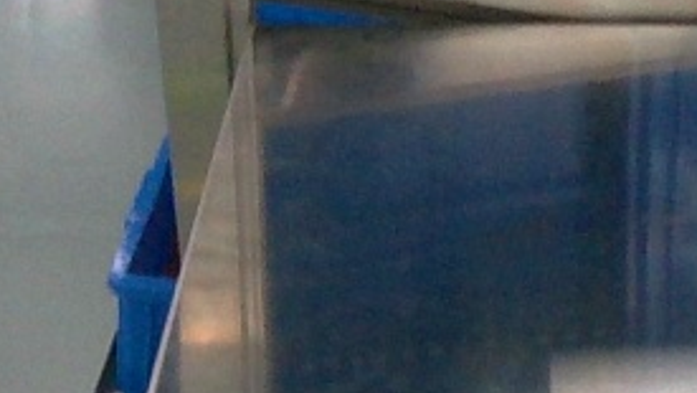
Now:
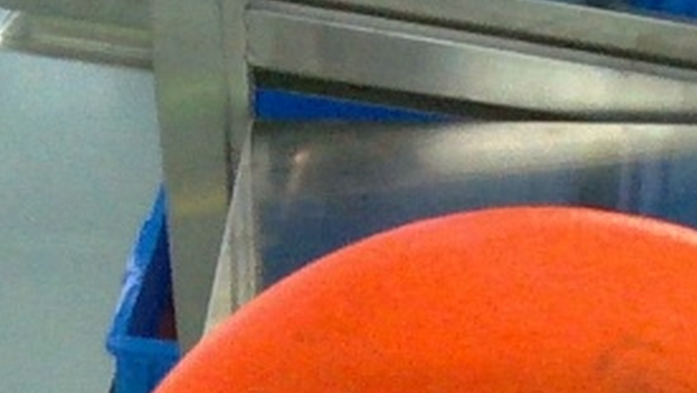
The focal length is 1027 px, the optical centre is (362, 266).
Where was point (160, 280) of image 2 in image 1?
[164, 224]
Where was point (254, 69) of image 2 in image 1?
out of view
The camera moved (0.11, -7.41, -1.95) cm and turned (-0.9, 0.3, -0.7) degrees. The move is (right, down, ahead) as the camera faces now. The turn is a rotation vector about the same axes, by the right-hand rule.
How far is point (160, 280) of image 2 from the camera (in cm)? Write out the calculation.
Match in image 1: (164, 224)
Lens distortion: small
Corrected for the turn = (164, 224) rotated by (0.9, -0.3, 0.7) degrees = (159, 205)
Disparity in y = 205 - 280 = -75 px
Pixels from centre = 205 - 266 = -61 px
Depth = (focal length * move down - pixels from centre * move ahead) / disparity = (1027 * (-7.41) - (-61) * (-1.95)) / (-75) = (-7610.07 - 118.95) / (-75) = -7729.02 / (-75) = 103.1 cm
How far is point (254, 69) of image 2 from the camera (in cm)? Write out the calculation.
Match in image 1: out of view, so can't triangulate
Estimated depth ≈ 72.6 cm
